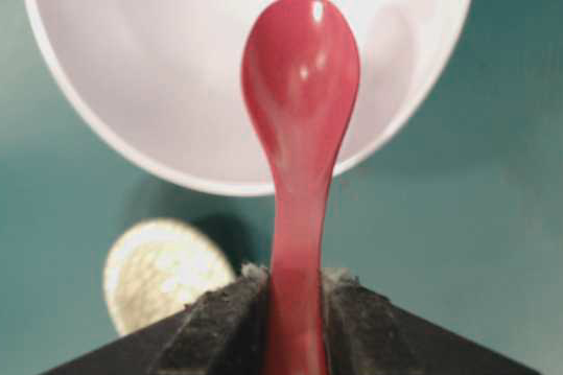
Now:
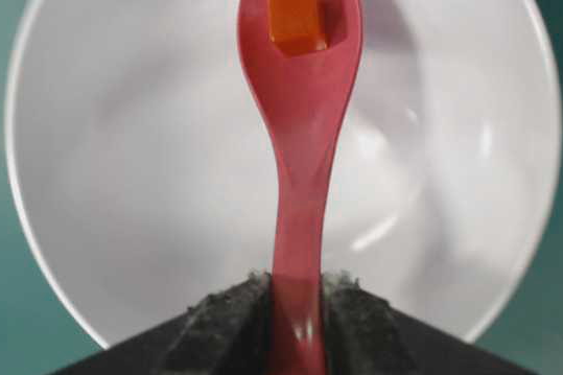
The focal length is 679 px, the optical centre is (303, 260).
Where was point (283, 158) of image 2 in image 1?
moved
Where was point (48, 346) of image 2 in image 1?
[66, 177]
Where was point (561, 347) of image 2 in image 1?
[514, 160]
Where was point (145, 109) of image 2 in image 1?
out of view
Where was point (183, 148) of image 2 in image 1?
out of view
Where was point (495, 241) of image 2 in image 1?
[440, 35]
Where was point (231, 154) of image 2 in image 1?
out of view
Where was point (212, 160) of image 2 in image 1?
out of view
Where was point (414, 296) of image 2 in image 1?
[375, 97]
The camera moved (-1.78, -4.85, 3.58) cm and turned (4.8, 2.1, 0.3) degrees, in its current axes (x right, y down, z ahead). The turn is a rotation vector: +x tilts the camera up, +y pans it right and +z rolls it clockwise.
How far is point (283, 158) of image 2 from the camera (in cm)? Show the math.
Same point in image 1: it moved, so can't triangulate
Depth by eye ~ 16.6 cm
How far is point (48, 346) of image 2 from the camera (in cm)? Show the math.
Same point in image 1: (66, 177)
Lens distortion: small
Corrected for the turn = (66, 177) rotated by (-4.8, -2.1, -0.3) degrees = (39, 235)
Disparity in y = 235 - 346 = -111 px
Pixels from centre = 235 - 260 = -25 px
Depth = (focal length * move down - pixels from centre * move ahead) / disparity = (679 * (-4.85) - (-25) * 3.58) / (-111) = (-3293.15 - (-89.5)) / (-111) = -3203.65 / (-111) = 28.9 cm
